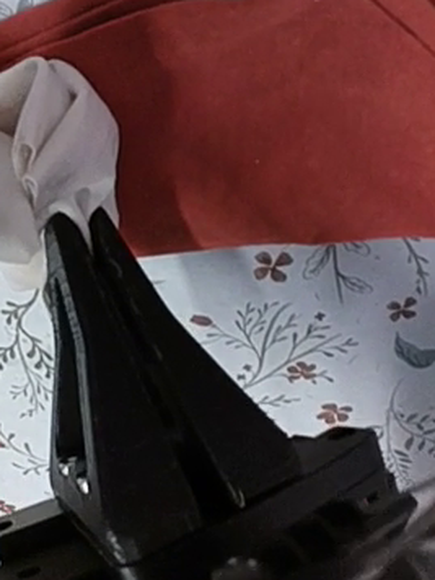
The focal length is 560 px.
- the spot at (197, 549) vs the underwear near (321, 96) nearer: the spot at (197, 549)
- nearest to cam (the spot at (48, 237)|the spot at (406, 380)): the spot at (48, 237)
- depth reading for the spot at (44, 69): 4.7 inches
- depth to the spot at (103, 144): 4.9 inches
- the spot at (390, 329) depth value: 8.2 inches
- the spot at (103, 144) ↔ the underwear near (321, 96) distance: 2.2 inches
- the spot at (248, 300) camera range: 7.8 inches
